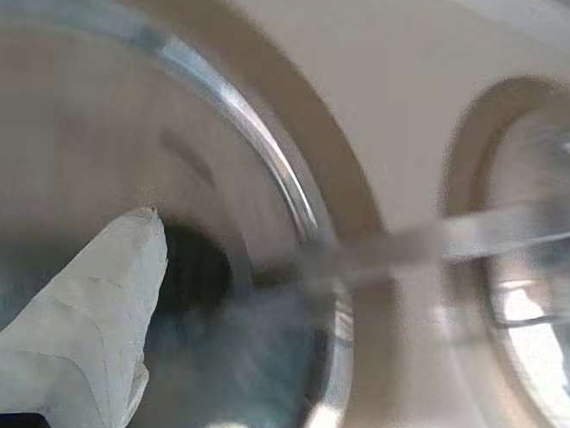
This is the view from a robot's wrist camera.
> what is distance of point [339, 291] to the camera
26.6 cm
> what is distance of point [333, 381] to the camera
24.9 cm
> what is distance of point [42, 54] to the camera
23.6 cm
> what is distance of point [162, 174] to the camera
24.8 cm
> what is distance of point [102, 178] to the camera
23.8 cm
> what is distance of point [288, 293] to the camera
25.6 cm
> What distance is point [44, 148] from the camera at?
23.0 cm
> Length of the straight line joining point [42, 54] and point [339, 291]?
16.1 cm
